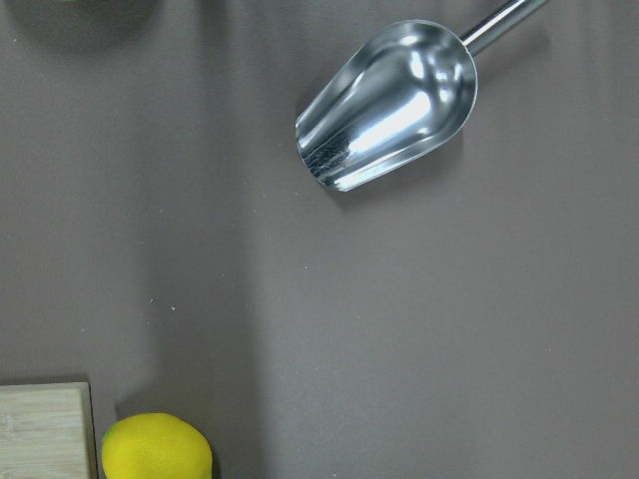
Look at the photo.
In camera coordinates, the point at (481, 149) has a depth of 15.3 inches.
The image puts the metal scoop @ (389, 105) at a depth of 14.1 inches.
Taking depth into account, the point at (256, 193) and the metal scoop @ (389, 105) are 5.1 inches apart.
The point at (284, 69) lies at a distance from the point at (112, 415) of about 12.9 inches.
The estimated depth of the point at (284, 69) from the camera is 15.3 inches.
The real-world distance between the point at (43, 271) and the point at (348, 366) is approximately 10.7 inches.
